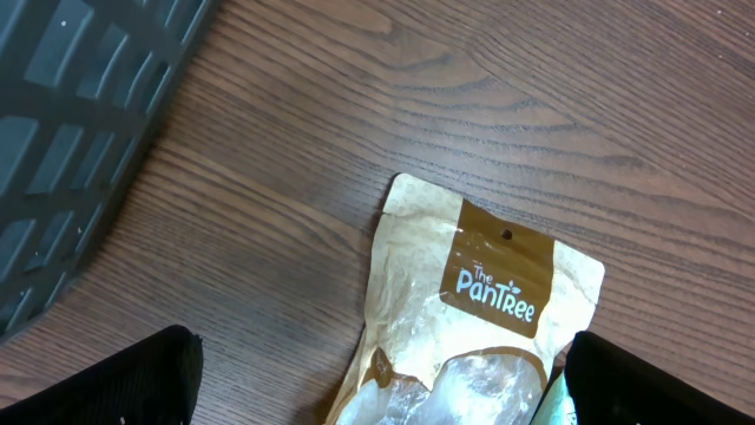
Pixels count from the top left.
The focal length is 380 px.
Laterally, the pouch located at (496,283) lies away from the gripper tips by 0.07 m right.
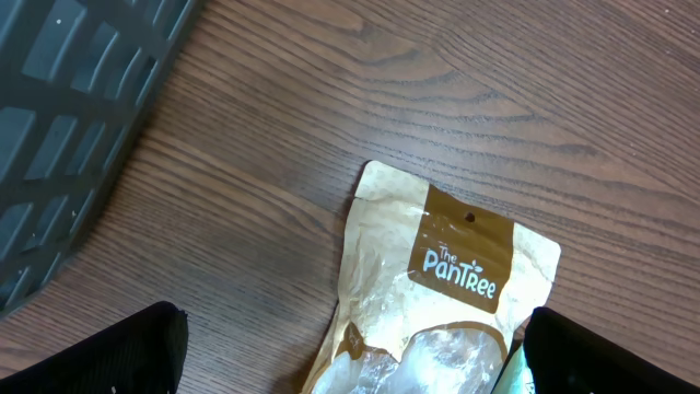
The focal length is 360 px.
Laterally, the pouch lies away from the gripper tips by 0.05 m right.
